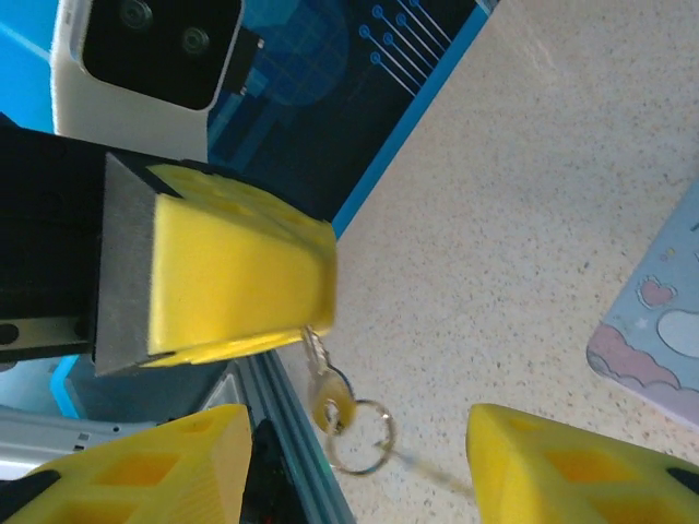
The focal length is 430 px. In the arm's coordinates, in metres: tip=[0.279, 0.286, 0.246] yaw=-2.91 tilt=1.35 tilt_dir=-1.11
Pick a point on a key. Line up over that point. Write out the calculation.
Key: at (328, 395)
Going straight down, the gripper lands at: (357, 425)
Gap right in the image ≈ 0.002 m
Gap up in the image ≈ 0.001 m
Image right, in the arm's axes = (cos(yaw), sin(yaw)) = (cos(-2.91), sin(-2.91)) = (-0.973, -0.230)
Image up, in the arm's axes = (-sin(yaw), cos(yaw)) = (0.230, -0.973)
Move = gap right × image right + gap up × image up = 0.002 × (-0.973, -0.230) + 0.001 × (0.230, -0.973) = (-0.002, -0.001) m
Target = tip + move = (0.279, 0.286) + (-0.002, -0.001) = (0.277, 0.285) m
Length of the move = √((-0.002)² + (-0.001)²) = 0.002 m
Already lined up (within 0.02 m)? 0.002 < 0.02, so yes
